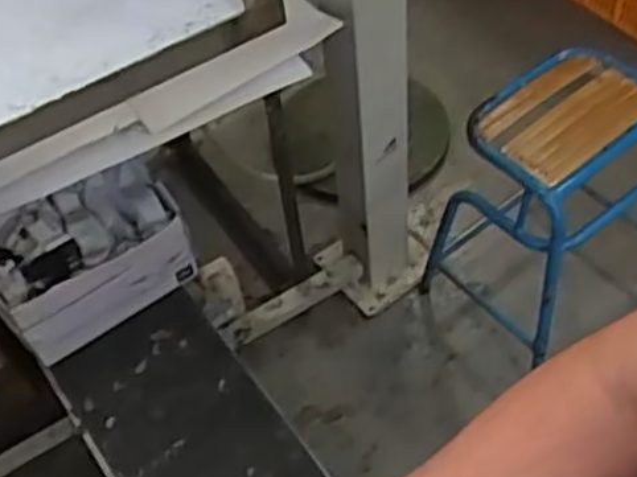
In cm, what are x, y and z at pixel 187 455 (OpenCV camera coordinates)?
(-19.1, 31.4, 129.6)

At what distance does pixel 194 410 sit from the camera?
133.8cm

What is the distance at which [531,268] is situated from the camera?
5.762ft

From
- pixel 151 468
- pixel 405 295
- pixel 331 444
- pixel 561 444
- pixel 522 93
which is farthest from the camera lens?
pixel 405 295

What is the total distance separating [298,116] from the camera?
178.9 cm

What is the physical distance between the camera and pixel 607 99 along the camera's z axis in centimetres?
141.7

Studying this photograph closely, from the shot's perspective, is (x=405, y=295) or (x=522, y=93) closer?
(x=522, y=93)

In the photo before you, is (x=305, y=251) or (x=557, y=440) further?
(x=305, y=251)

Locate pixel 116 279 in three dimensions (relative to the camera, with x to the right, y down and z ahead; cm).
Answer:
(-30.1, 6.1, 134.8)

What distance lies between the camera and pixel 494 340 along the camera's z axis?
5.460 ft

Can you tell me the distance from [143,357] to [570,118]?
29.75 inches

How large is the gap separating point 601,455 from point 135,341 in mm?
981

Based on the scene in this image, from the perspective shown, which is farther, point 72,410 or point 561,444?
point 72,410

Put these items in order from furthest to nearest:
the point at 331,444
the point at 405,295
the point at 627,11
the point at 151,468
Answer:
the point at 627,11 → the point at 405,295 → the point at 331,444 → the point at 151,468

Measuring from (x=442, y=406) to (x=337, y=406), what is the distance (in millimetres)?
193

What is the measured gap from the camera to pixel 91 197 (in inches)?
54.88

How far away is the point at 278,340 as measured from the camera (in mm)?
1700

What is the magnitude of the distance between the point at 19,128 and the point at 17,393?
3.387ft

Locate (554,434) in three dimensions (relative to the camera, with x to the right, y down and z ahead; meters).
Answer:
(0.142, 0.118, 0.535)

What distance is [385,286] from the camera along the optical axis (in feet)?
5.886

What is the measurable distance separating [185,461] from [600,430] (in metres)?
0.872

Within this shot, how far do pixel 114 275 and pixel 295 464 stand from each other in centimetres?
38.6

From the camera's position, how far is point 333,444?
1.632m
